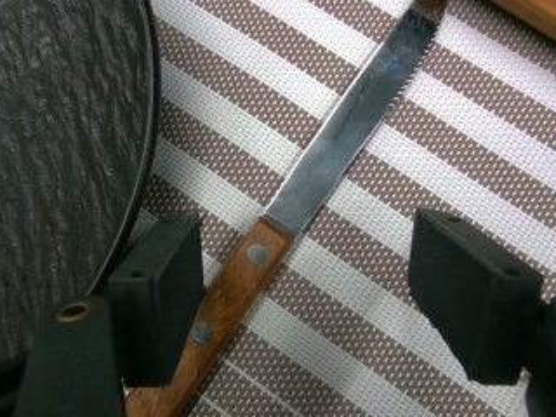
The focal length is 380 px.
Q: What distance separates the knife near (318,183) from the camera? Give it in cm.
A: The camera is 12.4 cm from the knife near (318,183).
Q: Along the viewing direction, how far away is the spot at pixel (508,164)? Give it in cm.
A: It's about 12.3 cm away.
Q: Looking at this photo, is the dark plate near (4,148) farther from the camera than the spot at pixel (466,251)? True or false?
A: true
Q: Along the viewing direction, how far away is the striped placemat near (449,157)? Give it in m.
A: Depth: 0.125 m.
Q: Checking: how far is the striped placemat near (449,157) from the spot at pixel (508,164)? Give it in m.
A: roughly 0.019 m
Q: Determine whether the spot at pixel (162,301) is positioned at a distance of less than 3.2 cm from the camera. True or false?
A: false
